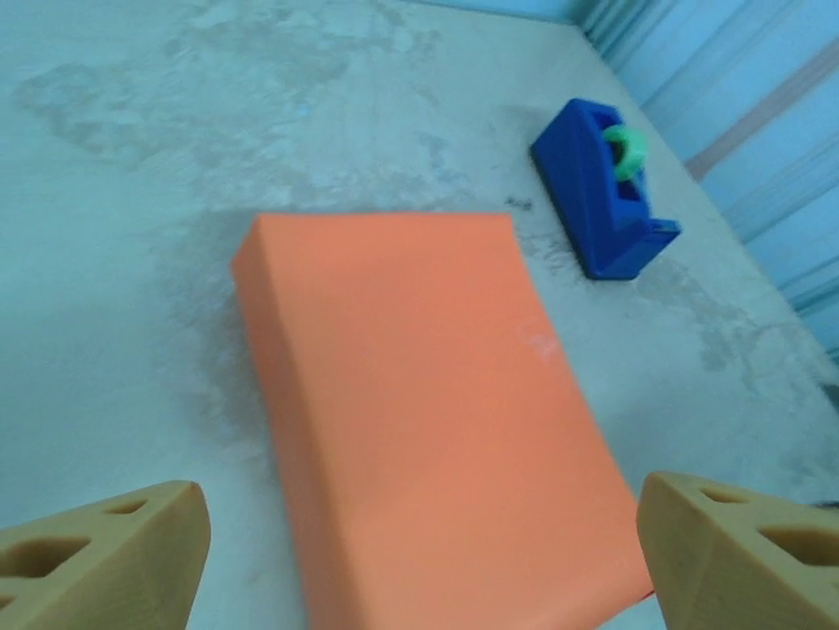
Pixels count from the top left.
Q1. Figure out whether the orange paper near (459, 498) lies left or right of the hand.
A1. right

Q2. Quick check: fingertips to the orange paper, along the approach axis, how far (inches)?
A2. about 3.3 inches

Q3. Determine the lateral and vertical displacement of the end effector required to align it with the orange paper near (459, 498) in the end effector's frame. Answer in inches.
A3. right: 0.7 inches / down: 3.5 inches

